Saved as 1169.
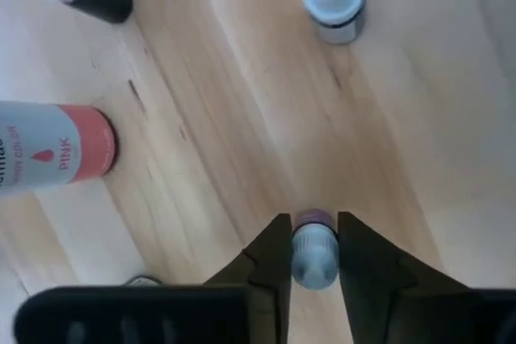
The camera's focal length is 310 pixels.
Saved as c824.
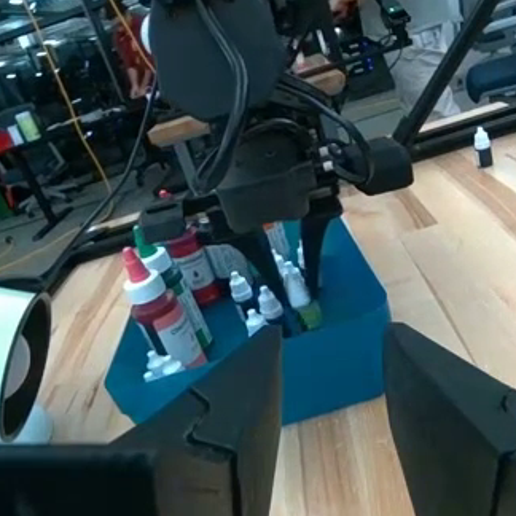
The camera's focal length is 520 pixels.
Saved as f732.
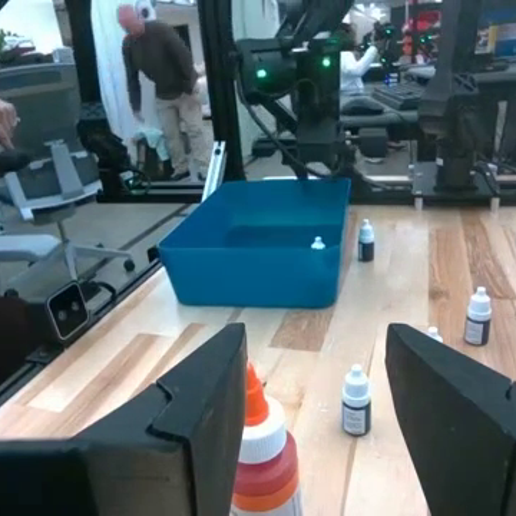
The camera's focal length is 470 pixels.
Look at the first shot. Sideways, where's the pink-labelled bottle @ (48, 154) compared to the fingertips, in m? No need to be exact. I'd say 0.10 m left.
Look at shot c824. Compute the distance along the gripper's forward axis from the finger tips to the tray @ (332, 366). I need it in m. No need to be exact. Roughly 0.18 m ahead of the tips.
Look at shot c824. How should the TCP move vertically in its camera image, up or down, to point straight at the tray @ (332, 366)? Down, in the image.
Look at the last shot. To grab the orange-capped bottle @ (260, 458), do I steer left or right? The orange-capped bottle @ (260, 458)? left.
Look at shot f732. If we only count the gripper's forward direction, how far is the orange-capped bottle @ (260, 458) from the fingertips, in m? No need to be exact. That'd be 0.06 m.
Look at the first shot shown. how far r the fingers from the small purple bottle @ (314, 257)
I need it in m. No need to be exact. About 0.02 m from the small purple bottle @ (314, 257).
